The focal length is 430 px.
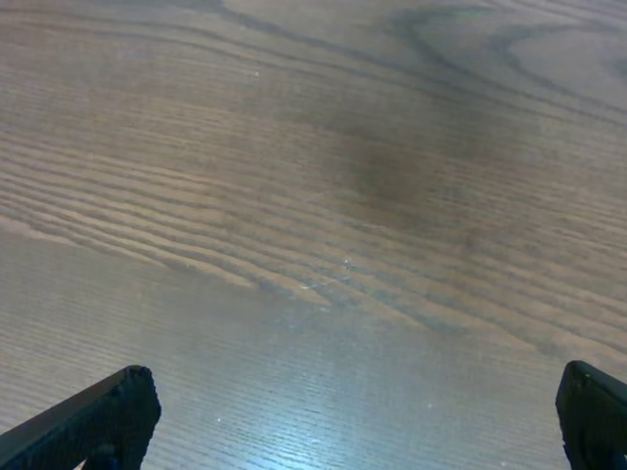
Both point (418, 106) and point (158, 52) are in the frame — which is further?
point (158, 52)

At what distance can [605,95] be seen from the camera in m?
0.336

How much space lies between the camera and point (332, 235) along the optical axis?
1.125 ft

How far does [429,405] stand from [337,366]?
2.90 inches

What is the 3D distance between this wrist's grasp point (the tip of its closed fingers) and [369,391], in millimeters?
239

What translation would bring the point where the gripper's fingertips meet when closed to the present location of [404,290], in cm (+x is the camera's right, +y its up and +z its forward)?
(6.4, -0.9, 23.2)

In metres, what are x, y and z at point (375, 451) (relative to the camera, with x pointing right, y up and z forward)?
(0.046, -0.159, 0.307)

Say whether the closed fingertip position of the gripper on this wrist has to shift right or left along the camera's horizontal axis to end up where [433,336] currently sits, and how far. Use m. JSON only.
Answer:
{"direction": "right", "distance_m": 0.085}

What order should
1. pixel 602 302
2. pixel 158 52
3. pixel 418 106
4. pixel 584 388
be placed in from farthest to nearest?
pixel 158 52, pixel 418 106, pixel 602 302, pixel 584 388

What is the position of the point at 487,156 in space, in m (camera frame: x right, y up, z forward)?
(0.144, 0.065, 0.339)

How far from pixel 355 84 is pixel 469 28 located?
11.3cm

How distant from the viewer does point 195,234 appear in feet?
1.175

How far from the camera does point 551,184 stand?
1.075 ft

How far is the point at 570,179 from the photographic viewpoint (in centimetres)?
32.7

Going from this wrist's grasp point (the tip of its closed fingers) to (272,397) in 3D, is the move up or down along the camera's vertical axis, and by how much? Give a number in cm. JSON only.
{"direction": "down", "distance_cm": 8.9}

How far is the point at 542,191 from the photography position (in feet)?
1.075

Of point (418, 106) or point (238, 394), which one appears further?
point (418, 106)

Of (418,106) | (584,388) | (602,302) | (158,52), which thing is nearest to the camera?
(584,388)

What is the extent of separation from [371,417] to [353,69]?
0.939ft

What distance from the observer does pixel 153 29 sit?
404mm

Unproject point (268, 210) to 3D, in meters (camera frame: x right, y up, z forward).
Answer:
(-0.036, 0.020, 0.354)

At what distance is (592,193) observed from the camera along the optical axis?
0.322 metres

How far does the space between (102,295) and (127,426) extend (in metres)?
0.302

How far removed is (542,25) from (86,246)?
43.5cm

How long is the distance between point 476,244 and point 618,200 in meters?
0.120

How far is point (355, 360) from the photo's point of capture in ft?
1.054

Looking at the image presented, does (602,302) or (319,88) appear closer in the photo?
(602,302)
